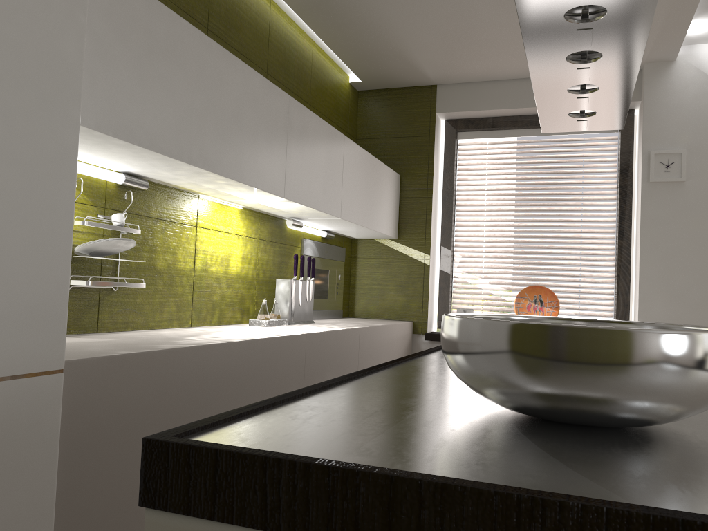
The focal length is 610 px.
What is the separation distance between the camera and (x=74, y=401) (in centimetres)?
132

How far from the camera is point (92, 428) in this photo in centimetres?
138

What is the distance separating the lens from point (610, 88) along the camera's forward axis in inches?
81.7

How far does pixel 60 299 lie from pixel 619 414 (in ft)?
3.66

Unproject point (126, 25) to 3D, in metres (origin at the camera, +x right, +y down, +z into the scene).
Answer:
(-0.60, -0.64, 1.63)

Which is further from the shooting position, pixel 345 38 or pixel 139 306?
pixel 345 38

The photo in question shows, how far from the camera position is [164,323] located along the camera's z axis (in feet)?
7.68

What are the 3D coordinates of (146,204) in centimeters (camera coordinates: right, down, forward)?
(-75, -22, 222)

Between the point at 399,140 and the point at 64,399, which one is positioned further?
the point at 399,140

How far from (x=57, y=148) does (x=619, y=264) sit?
341 centimetres

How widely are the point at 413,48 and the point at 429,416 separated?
10.5ft

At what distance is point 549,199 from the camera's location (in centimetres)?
400

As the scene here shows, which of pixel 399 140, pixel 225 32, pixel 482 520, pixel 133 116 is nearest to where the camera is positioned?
pixel 482 520

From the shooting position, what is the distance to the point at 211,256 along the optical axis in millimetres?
2626

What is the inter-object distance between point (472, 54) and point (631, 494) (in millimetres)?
3479

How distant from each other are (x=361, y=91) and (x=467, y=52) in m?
0.97

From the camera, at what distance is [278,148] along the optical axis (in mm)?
2466

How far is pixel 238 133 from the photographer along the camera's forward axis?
2.18 m

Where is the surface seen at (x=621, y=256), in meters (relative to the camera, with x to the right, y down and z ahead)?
(1.66, -0.06, 3.80)

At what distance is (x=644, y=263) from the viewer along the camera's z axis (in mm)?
3510

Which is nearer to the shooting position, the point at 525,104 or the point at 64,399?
the point at 64,399

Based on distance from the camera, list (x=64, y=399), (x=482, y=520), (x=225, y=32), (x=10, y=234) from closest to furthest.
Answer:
(x=482, y=520) → (x=10, y=234) → (x=64, y=399) → (x=225, y=32)

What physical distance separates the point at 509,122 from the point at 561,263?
0.99 meters
